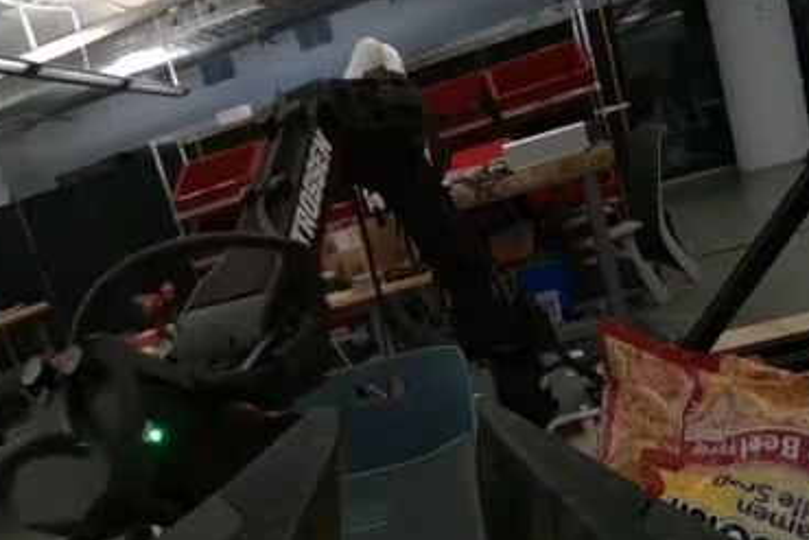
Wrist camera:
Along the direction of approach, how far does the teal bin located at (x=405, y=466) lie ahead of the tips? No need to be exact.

30 centimeters

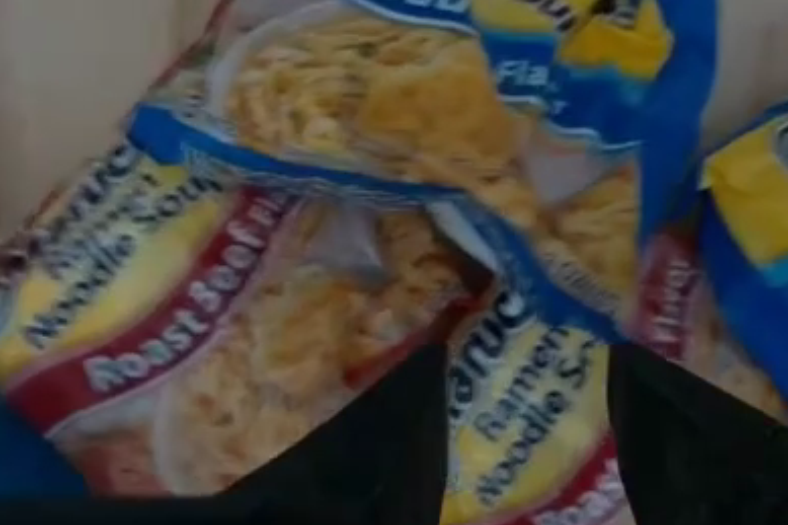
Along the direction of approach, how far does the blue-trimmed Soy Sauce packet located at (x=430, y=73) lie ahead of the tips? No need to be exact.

5 centimeters

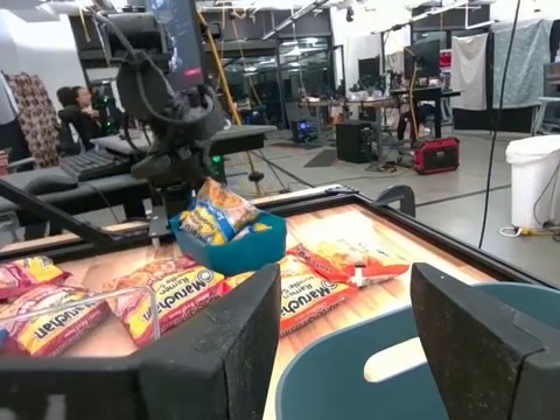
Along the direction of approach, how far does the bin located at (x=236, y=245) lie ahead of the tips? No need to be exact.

37 centimeters

